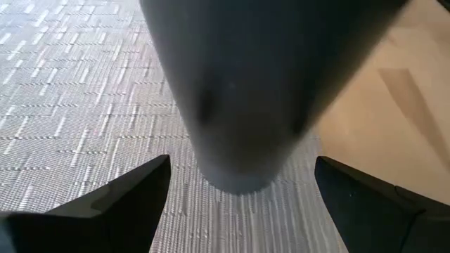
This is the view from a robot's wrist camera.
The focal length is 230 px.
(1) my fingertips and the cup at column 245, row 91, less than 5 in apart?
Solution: yep
